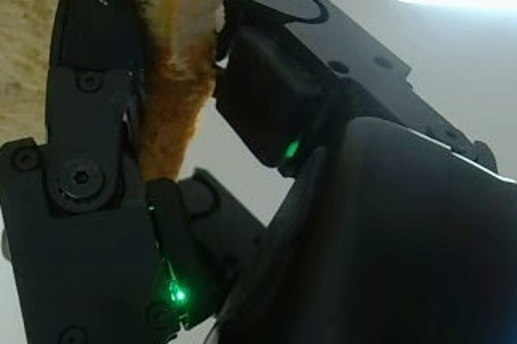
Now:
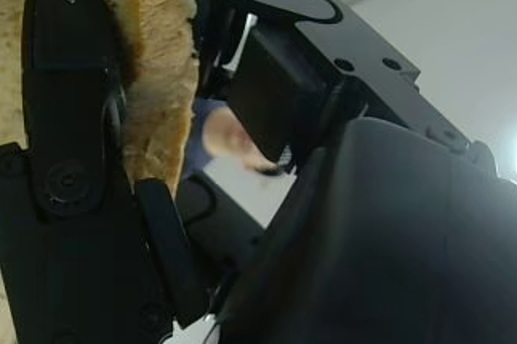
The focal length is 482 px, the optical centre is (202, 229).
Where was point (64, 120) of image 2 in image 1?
moved
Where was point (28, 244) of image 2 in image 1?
on the gripper
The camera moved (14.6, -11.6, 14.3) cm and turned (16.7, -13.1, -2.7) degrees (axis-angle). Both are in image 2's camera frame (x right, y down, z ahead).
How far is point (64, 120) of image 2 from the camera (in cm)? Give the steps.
Match in image 1: it moved, so can't triangulate
Depth by eye ≈ 7.8 cm
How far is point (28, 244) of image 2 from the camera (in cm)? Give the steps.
Match in image 1: it moves with the camera, so can't triangulate
Depth by eye ≈ 7.6 cm
